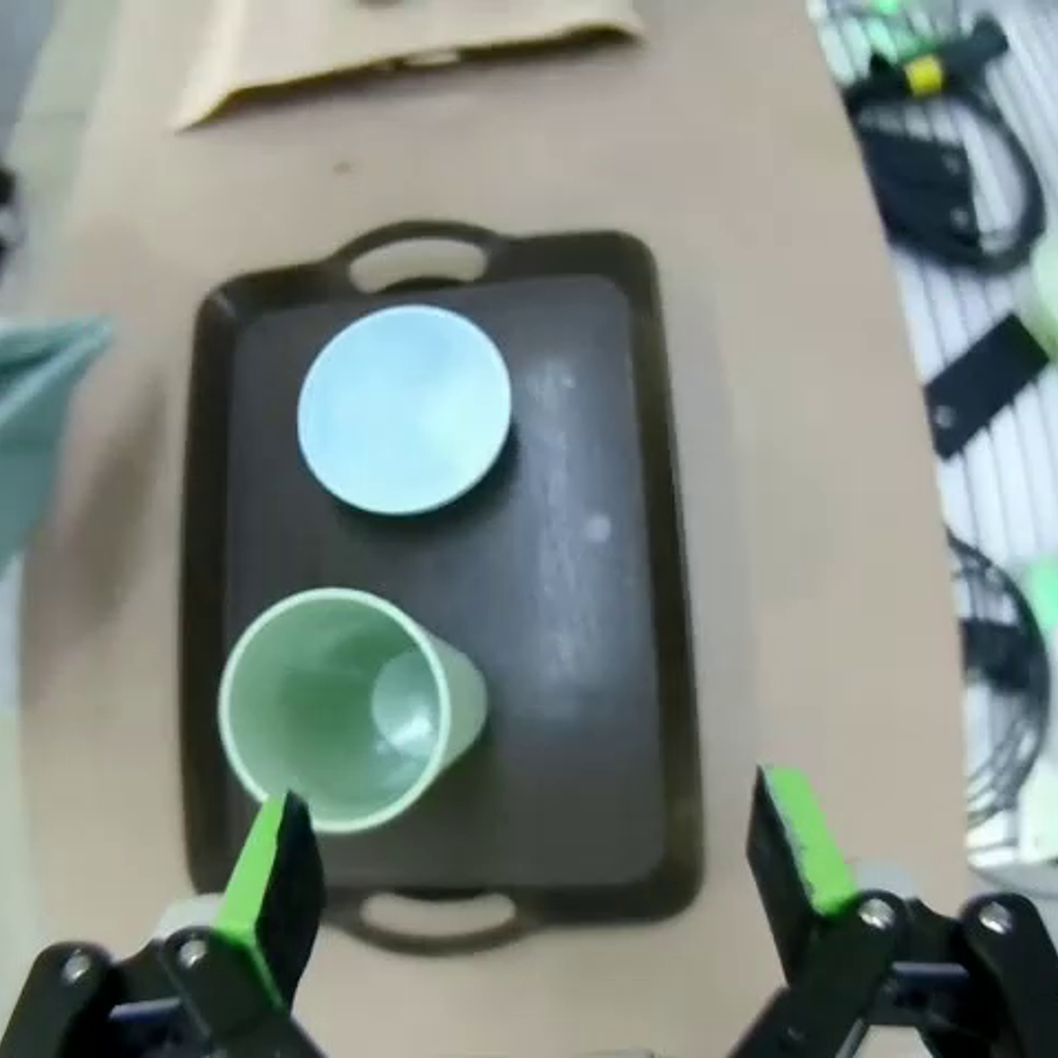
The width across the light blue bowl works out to 11.5 cm.
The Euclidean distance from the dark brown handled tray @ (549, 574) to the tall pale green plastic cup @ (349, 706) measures 12.9 cm.
